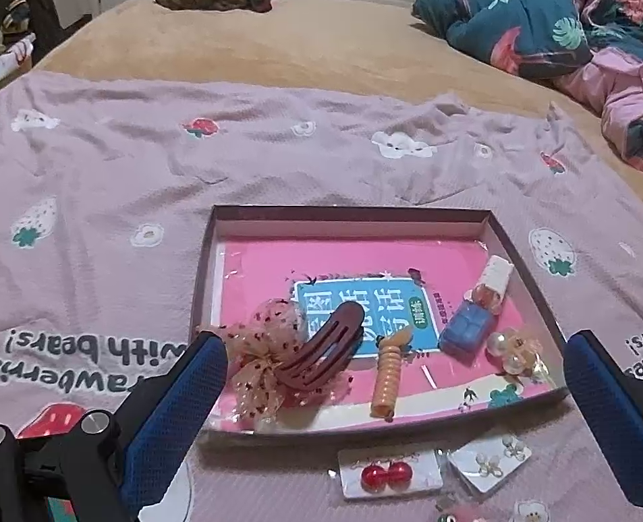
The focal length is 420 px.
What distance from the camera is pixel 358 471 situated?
0.266m

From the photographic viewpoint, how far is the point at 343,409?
0.990 feet

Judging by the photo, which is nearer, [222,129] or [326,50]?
[222,129]

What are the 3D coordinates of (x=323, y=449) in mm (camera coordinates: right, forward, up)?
(-3, 277, -135)

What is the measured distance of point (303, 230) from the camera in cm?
42.6

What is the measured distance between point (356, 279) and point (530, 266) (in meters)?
0.198

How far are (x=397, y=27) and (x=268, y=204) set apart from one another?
1.066 metres

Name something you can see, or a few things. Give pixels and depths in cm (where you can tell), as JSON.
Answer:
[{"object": "lace bow", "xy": [262, 357]}, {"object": "orange spiral clip", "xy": [387, 378], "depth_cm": 30.7}, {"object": "blue clip", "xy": [465, 330], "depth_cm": 33.4}, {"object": "cherry earring card", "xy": [390, 475], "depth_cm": 25.2}, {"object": "dark red hair clip", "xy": [326, 344], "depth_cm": 32.1}, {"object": "flower earring packet", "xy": [492, 462], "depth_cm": 26.2}]

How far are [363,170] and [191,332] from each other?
311mm

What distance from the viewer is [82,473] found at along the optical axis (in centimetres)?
6.0

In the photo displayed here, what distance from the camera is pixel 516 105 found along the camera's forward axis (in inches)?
32.06

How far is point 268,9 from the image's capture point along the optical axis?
119.5 centimetres

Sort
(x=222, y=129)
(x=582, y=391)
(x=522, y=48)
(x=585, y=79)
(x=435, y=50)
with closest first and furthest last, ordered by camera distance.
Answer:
(x=582, y=391)
(x=222, y=129)
(x=585, y=79)
(x=522, y=48)
(x=435, y=50)

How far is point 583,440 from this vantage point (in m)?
0.277

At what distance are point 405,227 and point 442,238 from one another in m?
0.048

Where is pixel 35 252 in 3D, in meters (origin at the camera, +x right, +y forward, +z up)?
(-0.298, 0.355, 0.001)

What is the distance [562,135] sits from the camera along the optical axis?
2.117 feet

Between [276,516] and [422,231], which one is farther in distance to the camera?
[422,231]
